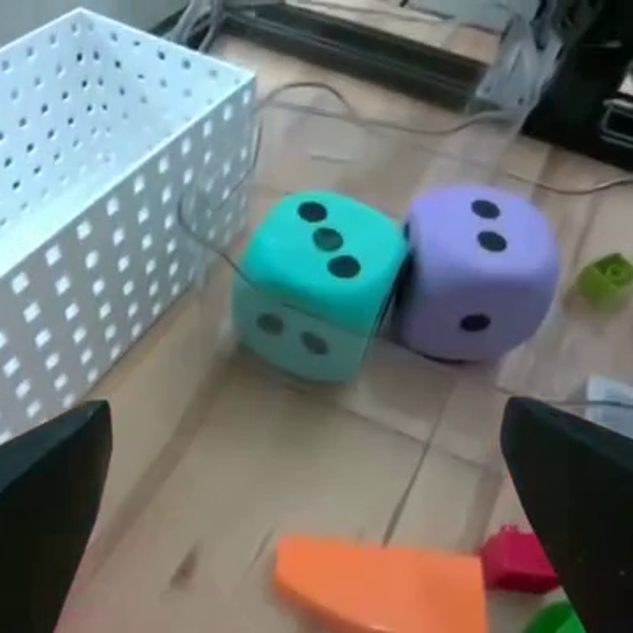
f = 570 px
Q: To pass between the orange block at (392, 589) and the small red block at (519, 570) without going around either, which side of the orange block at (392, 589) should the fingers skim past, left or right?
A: Right
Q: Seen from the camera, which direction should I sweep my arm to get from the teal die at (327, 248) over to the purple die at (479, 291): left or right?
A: Right
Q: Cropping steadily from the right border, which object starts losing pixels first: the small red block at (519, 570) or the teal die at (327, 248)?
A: The small red block
